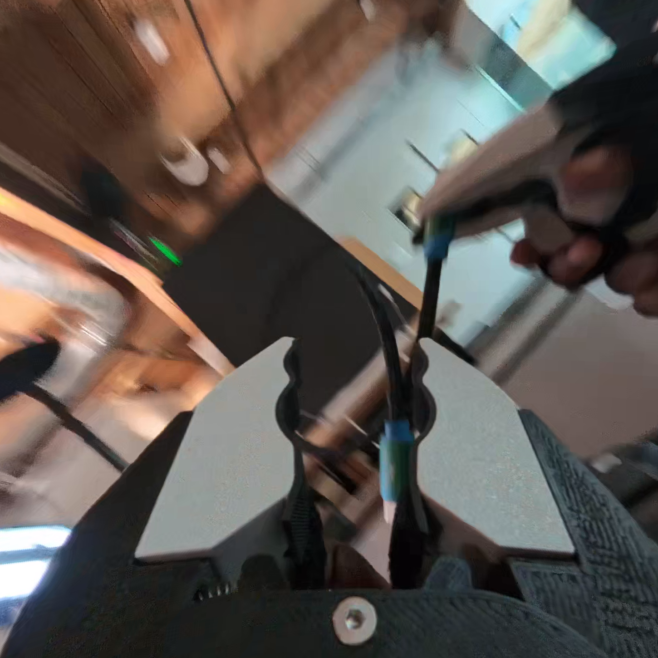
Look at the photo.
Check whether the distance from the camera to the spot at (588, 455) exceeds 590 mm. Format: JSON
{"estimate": false}
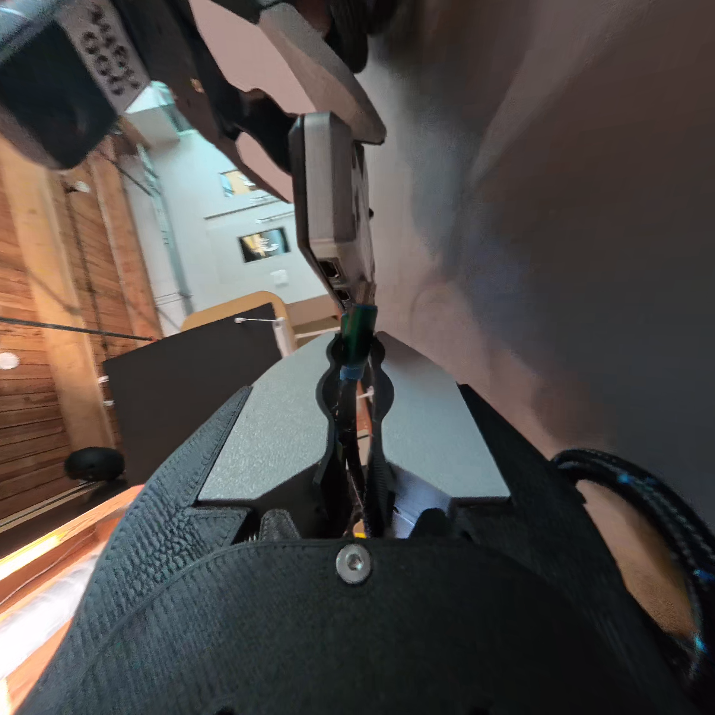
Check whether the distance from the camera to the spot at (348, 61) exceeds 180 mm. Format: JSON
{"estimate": false}
